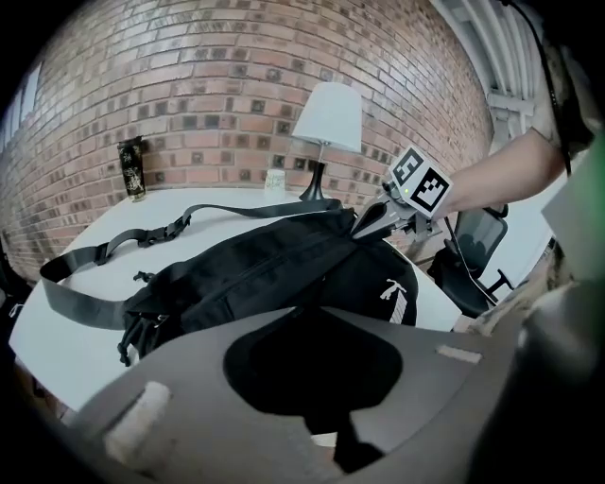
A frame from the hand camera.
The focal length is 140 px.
- Say how much deeper the spot at <366, 197> sits than the spot at <312, 168>. In millimeters, please. Leave out the unit.
= 164
- How far off is the spot at <412, 140> from whoever took this picture? In millimeters, please. Leave out the unit.
= 578
- Compute the depth of the spot at <357, 178> in camera coordinates. In millimeters, please. Leave out the unit.
= 621
- Which one's further back, the spot at <171, 217> or the spot at <181, 279>?
= spot at <171, 217>
- How far into the scene is the spot at <432, 220>, counting from the camera? In millimeters, please. Leave out the unit.
= 182
- Now find how far the spot at <412, 140> is from the spot at <366, 197>. In millimeters, please. Leave out the unit.
= 441
- Measure the spot at <181, 279> to the spot at <171, 217>, straight line. In millimeters, please. Leave out the unit.
= 245
- how far away is the spot at <312, 168> from the spot at <357, 178>
In millimeters, please. Leave out the unit.
= 237
